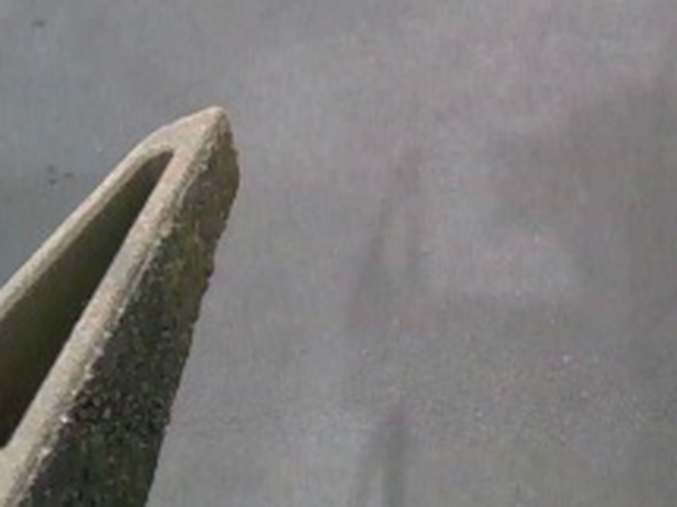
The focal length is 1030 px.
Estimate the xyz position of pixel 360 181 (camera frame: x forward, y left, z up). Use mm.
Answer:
(252, -6, 18)

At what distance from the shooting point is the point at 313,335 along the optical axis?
0.242 m

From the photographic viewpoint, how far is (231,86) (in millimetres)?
268

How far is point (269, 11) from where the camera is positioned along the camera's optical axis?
27.4 centimetres

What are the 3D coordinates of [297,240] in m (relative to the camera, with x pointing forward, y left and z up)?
(0.250, 0.009, 0.003)

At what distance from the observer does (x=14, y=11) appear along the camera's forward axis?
0.952ft

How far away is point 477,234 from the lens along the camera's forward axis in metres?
0.241

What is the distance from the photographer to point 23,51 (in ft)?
0.936

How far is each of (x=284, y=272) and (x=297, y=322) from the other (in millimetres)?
13

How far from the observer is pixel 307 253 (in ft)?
0.816

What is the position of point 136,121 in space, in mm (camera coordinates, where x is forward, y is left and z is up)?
(271, 49, 34)

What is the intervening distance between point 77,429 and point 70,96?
203mm

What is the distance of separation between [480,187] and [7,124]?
0.403 feet

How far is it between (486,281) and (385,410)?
0.037 metres

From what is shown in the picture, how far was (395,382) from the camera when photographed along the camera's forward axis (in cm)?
23.4

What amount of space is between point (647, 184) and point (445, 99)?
5.5 cm

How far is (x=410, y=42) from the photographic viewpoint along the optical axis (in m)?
0.262
